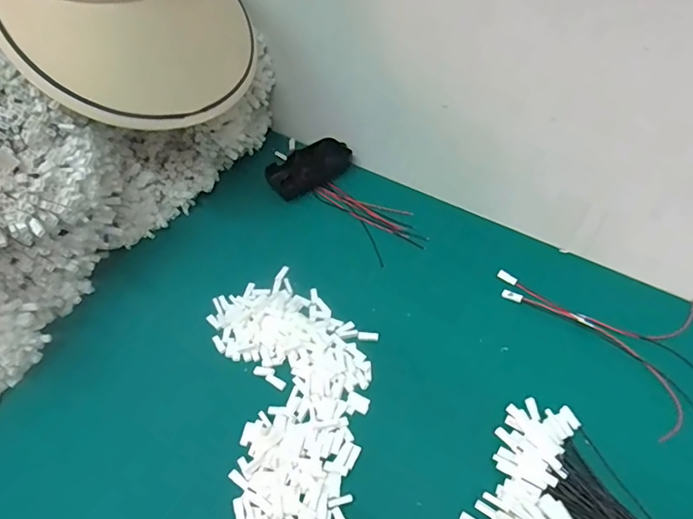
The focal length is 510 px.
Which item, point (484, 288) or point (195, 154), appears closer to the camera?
point (484, 288)

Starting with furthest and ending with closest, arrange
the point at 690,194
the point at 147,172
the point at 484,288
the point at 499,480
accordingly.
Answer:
the point at 147,172 → the point at 484,288 → the point at 690,194 → the point at 499,480

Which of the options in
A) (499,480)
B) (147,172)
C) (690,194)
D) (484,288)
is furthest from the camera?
(147,172)

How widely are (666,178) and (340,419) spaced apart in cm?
34.6

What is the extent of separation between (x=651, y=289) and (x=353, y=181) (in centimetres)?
34.7

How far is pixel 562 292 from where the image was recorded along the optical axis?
1.705ft

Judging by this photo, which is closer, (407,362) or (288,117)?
(407,362)

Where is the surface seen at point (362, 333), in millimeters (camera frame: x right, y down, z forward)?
(15, 72, 492)

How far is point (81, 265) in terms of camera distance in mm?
506

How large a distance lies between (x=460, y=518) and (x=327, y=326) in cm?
20.3

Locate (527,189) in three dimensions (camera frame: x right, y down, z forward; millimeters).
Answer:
(183, -71, 520)

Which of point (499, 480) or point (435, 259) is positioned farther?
point (435, 259)

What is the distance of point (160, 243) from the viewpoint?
0.593 meters

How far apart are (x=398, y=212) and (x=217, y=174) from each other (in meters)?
0.233

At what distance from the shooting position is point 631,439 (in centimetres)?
41.6

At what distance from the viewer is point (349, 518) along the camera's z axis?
0.385 m

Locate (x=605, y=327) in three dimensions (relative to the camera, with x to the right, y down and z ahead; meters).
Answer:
(0.245, 0.065, 0.486)

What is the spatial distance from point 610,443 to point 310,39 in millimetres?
525

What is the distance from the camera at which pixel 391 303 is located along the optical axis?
0.518 meters

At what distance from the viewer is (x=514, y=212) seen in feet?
1.774

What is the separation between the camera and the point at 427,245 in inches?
22.15

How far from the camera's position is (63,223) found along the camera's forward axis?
463 millimetres

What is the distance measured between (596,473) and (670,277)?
0.214 meters
